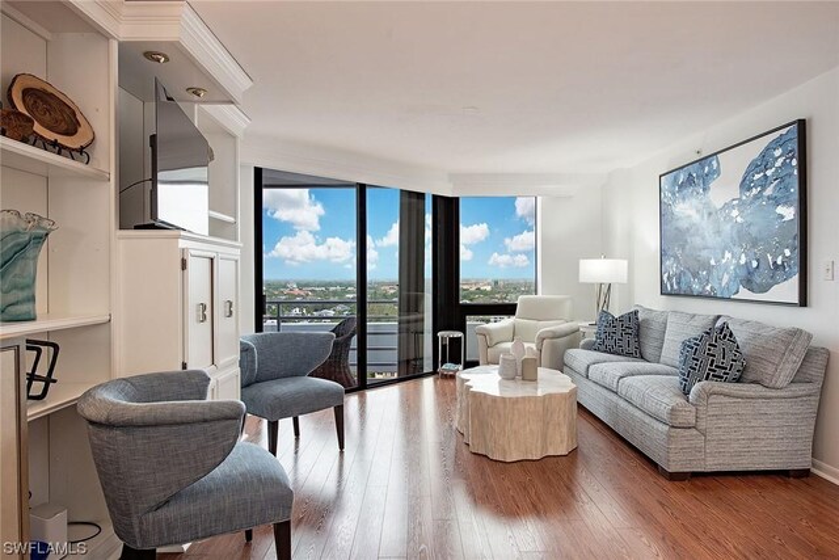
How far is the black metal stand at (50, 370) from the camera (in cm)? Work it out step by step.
Endpoints: (41, 339), (41, 401)
Real span ≈ 22.3 cm
Apparent span = 401 − 339 = 62 px
Focal length ≈ 580 px
Depth = focal length × real span ÷ apparent span = 580 × 22.3 ÷ 62 = 208.6 cm
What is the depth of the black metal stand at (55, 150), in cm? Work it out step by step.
Endpoints: (29, 139), (90, 158)
Real span ≈ 23.9 cm
Apparent span = √((90 − 29)² + (158 − 139)²) = 64 px
Depth = focal length × real span ÷ apparent span = 580 × 23.9 ÷ 64 = 216.6 cm
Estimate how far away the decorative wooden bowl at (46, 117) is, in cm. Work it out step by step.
Endpoints: (14, 76), (86, 148)
Real span ≈ 36.7 cm
Apparent span = √((86 − 14)² + (148 − 76)²) = 102 px
Depth = focal length × real span ÷ apparent span = 580 × 36.7 ÷ 102 = 208.7 cm
